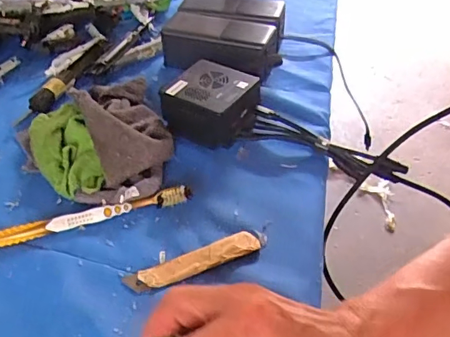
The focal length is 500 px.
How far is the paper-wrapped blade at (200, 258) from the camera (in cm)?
39.5
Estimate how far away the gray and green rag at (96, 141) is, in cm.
48.7
